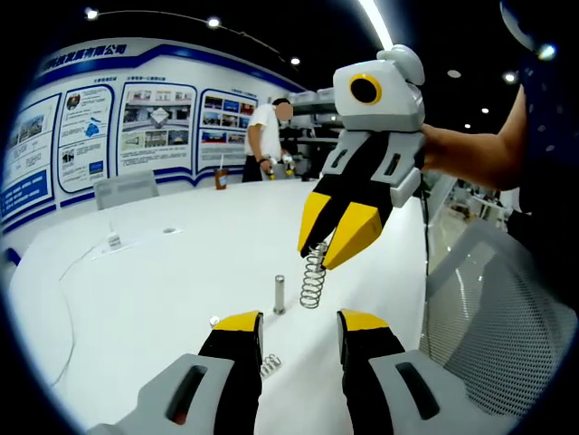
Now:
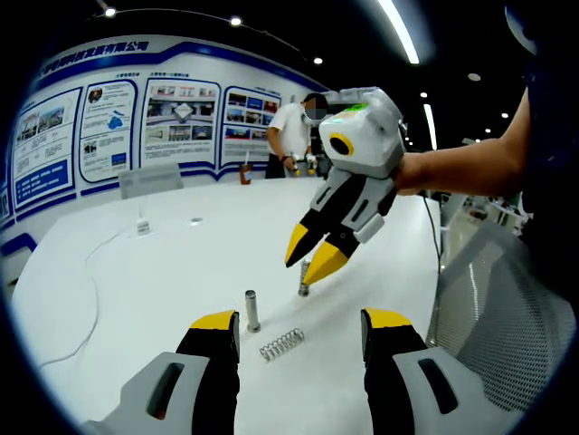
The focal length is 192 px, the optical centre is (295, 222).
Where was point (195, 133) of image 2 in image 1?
[172, 138]
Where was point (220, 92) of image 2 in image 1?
[196, 96]
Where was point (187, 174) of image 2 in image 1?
[164, 181]
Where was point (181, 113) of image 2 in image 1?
[157, 118]
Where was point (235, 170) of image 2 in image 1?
[211, 175]
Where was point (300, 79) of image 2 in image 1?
[277, 80]
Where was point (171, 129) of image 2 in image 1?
[147, 134]
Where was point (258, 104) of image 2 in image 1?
[234, 107]
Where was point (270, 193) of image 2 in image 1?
[249, 197]
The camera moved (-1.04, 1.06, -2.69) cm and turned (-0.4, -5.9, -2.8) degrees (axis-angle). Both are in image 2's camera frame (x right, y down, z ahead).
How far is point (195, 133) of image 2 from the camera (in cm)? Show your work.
Match in image 1: (172, 138)
Lens distortion: too large to triangulate
Depth ~ 186.6 cm
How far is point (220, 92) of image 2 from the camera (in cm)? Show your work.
Match in image 1: (196, 96)
Lens distortion: too large to triangulate
Depth ~ 184.7 cm
